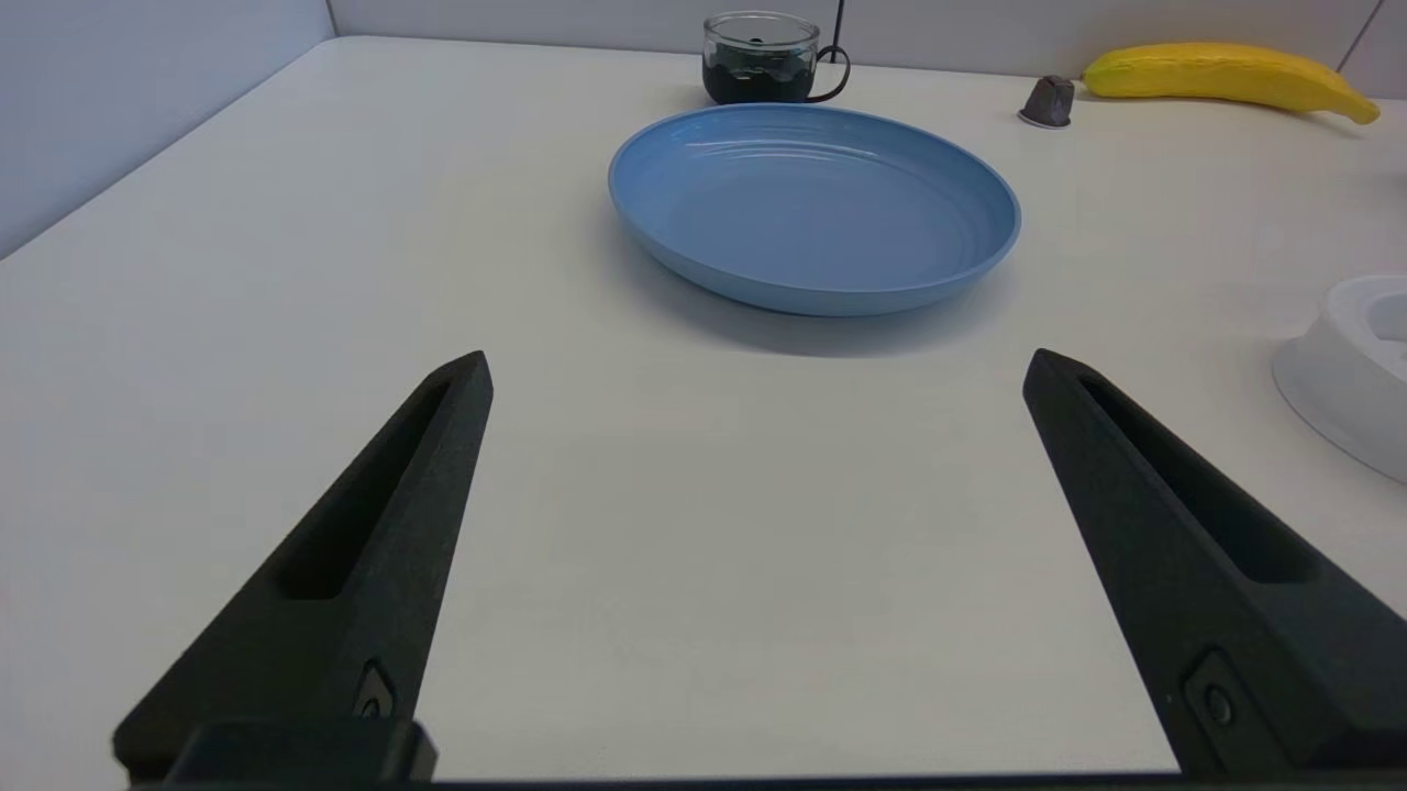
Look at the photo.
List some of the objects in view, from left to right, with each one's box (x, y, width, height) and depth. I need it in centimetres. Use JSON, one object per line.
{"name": "blue plate", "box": [609, 103, 411, 213], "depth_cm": 37.7}
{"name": "glass cup", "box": [702, 11, 149, 93], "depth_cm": 44.5}
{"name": "yellow banana", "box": [1084, 43, 296, 81], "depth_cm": 53.4}
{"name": "white plastic object", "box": [1272, 276, 135, 207], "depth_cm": 26.3}

